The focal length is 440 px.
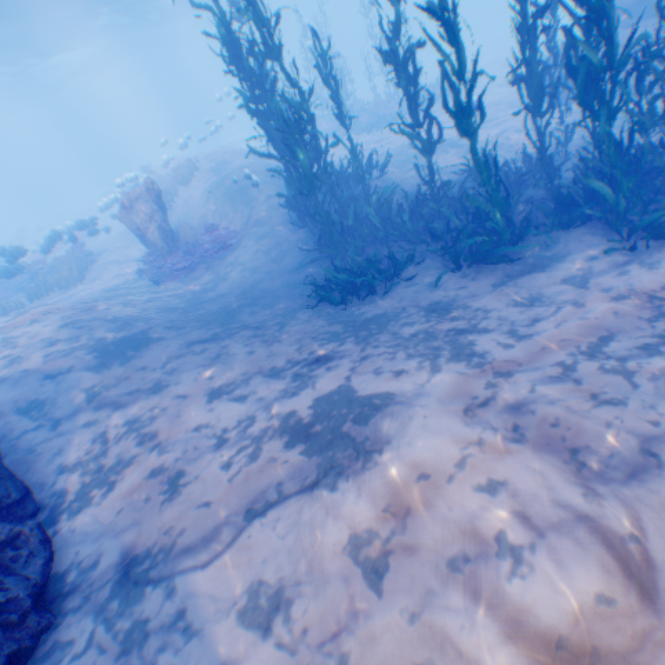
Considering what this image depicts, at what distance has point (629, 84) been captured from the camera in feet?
43.8

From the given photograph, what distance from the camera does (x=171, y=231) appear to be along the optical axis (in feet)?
49.7

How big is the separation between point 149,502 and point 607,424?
4.51 m

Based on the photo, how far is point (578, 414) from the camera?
391 cm

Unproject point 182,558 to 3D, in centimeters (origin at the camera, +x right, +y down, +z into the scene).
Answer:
(-129, 195, 406)

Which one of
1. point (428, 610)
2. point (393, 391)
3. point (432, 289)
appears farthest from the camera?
point (432, 289)

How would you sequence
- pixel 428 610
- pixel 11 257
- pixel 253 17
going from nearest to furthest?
pixel 428 610 → pixel 253 17 → pixel 11 257

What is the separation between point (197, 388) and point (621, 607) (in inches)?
207

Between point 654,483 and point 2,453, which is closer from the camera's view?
point 654,483

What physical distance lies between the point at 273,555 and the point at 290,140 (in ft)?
25.2

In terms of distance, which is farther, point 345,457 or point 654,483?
point 345,457

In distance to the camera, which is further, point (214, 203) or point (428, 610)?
point (214, 203)

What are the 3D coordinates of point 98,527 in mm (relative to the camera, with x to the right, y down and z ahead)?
(-2407, 2001, 4838)

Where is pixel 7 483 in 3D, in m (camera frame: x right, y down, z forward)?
(-3.67, 1.69, 5.32)

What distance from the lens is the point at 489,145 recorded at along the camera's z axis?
45.2 feet

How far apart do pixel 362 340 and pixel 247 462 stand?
2.70 m

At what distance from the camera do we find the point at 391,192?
1093 centimetres

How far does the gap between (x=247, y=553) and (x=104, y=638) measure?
125 centimetres

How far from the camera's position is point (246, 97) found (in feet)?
33.1

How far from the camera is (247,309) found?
973 cm

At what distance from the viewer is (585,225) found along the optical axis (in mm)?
7951

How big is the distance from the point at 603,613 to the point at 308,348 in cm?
470

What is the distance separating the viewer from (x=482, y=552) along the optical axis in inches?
129
